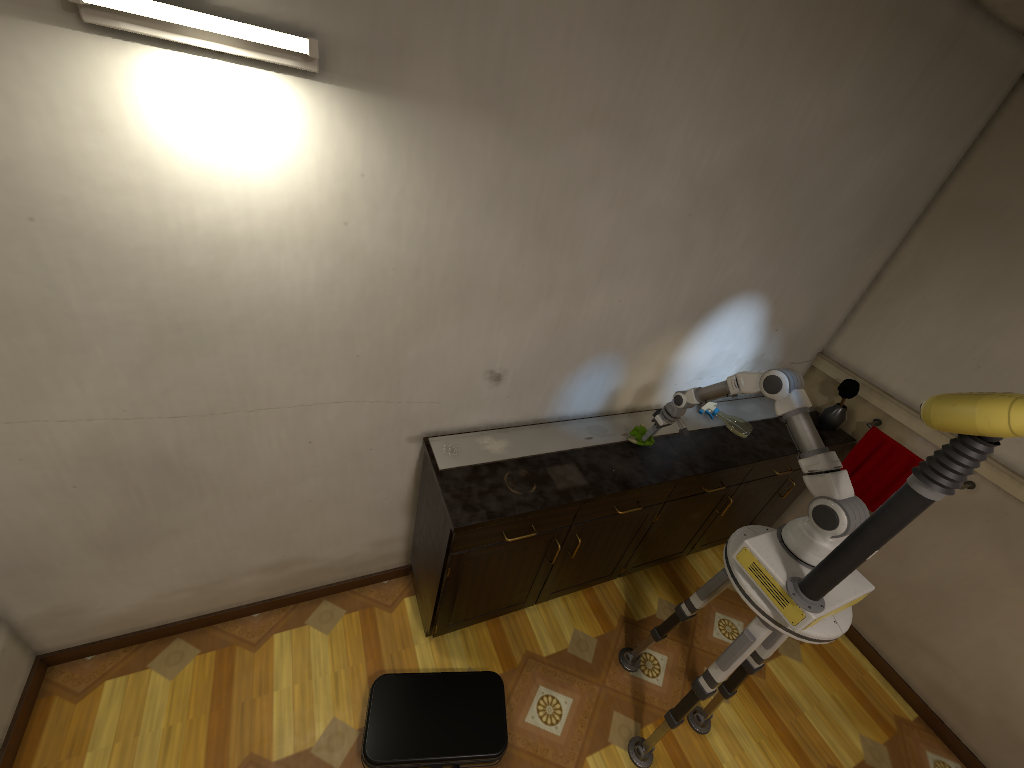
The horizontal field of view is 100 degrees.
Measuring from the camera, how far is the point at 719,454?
1831mm

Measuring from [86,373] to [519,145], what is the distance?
45.48 inches

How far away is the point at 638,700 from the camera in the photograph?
5.945 ft

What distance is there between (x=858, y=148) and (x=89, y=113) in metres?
2.119

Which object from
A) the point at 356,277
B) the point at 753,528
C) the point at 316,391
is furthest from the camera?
the point at 753,528

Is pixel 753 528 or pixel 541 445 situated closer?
pixel 753 528

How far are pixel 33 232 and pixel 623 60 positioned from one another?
1.295m

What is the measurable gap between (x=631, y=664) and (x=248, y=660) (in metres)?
1.550

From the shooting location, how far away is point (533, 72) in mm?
986

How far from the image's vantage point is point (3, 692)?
4.301 feet

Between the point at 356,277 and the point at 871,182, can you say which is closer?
the point at 356,277

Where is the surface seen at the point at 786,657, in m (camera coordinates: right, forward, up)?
(1.330, 2.102, -1.326)

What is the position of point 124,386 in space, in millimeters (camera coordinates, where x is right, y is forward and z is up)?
(-944, 1056, -6)

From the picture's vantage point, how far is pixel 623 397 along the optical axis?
1866 millimetres

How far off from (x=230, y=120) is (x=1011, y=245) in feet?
8.483

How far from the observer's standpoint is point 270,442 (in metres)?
1.315

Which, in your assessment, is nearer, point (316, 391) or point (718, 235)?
point (316, 391)

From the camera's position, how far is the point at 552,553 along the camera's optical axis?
1.675 m

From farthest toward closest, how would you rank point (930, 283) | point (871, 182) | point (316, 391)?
point (930, 283) > point (871, 182) > point (316, 391)

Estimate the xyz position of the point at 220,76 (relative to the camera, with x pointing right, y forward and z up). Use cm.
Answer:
(-53.4, 79.5, 56.3)

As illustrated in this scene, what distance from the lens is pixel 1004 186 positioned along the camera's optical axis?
5.458ft

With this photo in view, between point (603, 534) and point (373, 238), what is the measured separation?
1386 millimetres

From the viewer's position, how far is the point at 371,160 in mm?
968
